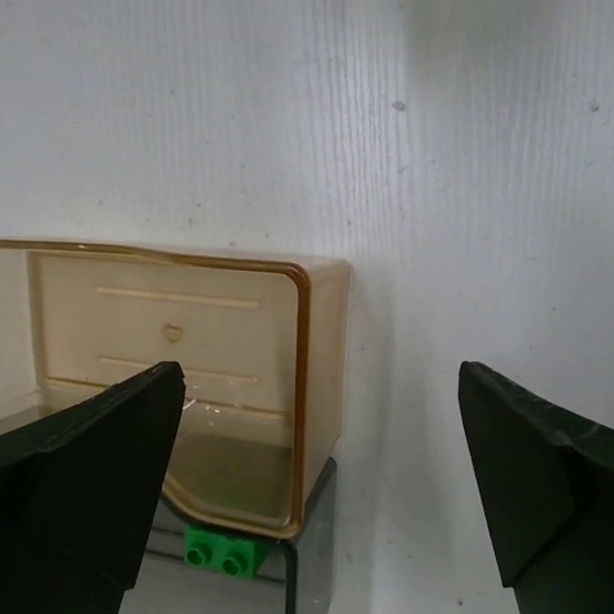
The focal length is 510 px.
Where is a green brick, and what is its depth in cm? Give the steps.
Location: (236, 557)
Endpoints: (185, 544), (262, 563)
Size in pixels = √((262 − 185)² + (563 − 544)²) = 79 px
Real size ≈ 3.2 cm
Distance = focal length × real size / size in pixels = 510 × 3.2 / 79 = 20.7 cm
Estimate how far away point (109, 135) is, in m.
0.206
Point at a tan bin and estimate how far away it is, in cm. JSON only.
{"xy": [35, 324], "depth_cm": 23.1}
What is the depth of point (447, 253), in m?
0.182
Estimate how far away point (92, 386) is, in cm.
23.1
